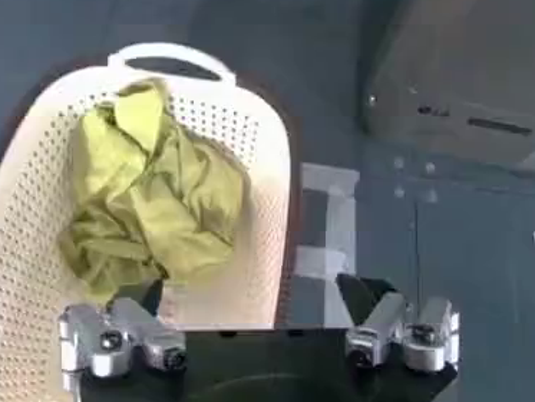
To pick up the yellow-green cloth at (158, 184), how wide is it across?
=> 21.9 cm
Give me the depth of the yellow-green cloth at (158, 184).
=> 52.9 cm
